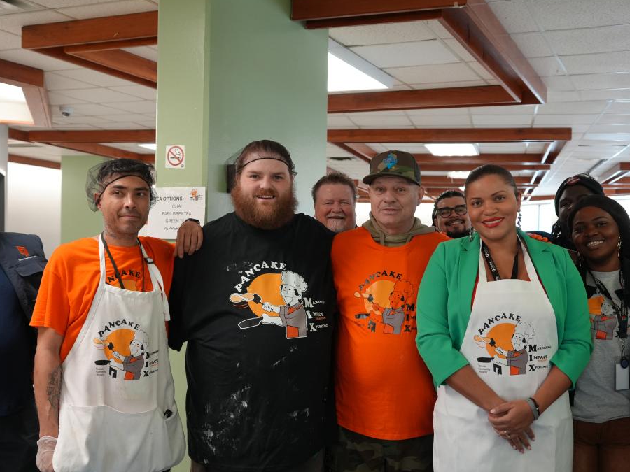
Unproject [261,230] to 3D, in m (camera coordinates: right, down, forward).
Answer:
(-0.20, -0.02, 2.35)

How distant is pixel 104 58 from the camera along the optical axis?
204 inches

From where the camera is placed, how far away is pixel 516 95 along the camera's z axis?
575cm

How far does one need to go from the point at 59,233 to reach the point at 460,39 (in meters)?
11.7

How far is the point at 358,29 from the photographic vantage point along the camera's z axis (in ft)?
15.0

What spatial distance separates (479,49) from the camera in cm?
454

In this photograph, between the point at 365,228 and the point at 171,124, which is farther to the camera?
the point at 171,124

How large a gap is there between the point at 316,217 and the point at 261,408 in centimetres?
168

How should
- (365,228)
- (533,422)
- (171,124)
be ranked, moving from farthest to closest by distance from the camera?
(171,124) > (365,228) > (533,422)

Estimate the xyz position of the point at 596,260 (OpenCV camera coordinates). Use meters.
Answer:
(1.09, 0.09, 2.39)

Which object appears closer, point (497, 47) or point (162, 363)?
point (162, 363)

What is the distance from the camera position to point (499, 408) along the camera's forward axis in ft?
6.44

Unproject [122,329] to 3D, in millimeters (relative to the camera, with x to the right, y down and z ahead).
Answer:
(-625, 305, 2099)

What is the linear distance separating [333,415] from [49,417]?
3.17 ft

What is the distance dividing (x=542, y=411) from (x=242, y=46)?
2.46m

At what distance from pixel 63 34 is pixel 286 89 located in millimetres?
1913

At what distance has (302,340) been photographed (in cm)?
223

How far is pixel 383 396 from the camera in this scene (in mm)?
2226

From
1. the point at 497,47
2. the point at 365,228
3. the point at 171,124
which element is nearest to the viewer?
the point at 365,228

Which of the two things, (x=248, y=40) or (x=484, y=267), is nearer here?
(x=484, y=267)

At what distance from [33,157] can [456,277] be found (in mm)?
11717

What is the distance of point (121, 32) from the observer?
175 inches

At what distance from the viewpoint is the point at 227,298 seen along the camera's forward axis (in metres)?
2.25
